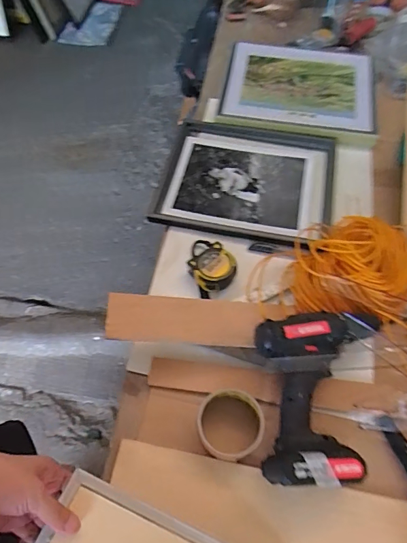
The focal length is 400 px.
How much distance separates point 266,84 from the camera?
2.877ft

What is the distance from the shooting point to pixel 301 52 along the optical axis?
36.27 inches

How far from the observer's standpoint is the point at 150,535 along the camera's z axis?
427 mm

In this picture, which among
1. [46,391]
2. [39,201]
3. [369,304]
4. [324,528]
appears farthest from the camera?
[39,201]

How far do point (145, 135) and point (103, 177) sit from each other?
0.336 metres

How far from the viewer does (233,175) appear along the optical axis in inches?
29.88

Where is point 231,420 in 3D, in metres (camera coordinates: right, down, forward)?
(0.038, 0.204, 0.542)

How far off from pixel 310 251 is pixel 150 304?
0.277 m

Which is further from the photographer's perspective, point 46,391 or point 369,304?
point 46,391

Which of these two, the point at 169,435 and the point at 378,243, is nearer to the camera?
the point at 169,435

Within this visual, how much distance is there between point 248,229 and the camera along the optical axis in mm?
693

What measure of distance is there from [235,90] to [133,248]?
87.7cm

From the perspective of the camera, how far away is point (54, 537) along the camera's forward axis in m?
0.402

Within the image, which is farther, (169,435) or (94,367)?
(94,367)

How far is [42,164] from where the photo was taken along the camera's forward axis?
1.825 m

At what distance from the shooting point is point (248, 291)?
24.91 inches

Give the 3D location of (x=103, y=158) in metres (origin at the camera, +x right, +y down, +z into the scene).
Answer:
(-0.470, -0.534, 1.856)

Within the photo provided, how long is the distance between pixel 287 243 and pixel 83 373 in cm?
96.8

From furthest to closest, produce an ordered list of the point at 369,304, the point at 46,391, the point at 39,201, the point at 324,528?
the point at 39,201 → the point at 46,391 → the point at 369,304 → the point at 324,528

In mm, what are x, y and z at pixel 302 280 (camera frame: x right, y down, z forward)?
(156, 13, 627)

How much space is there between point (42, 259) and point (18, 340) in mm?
358

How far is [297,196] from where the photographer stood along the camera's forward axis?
0.738m

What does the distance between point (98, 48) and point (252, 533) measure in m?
2.611
